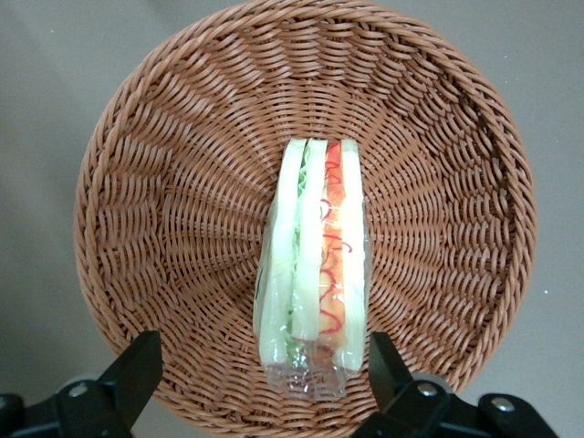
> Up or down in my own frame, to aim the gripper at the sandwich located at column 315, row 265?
up
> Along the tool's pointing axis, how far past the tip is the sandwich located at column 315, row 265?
0.02 m
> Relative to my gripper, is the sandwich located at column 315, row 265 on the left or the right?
right
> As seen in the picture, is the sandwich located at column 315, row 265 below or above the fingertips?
above
